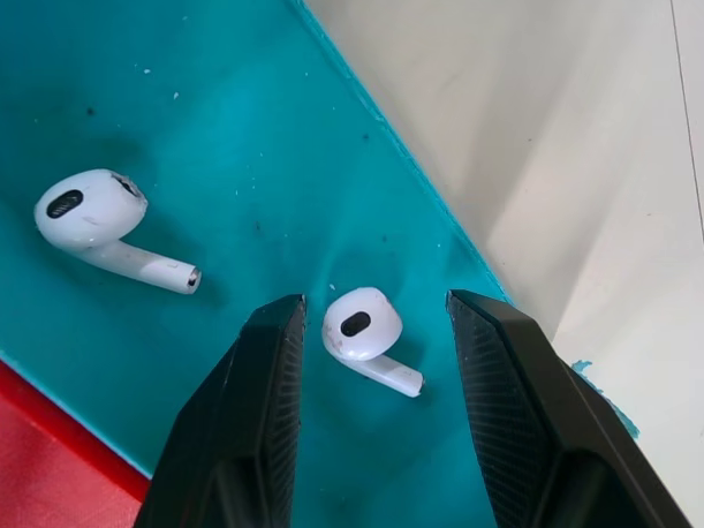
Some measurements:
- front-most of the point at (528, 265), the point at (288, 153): The point at (288, 153).
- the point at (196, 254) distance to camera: 105 mm.
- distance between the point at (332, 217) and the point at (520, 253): 53 mm.
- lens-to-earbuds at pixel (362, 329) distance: 100 mm.
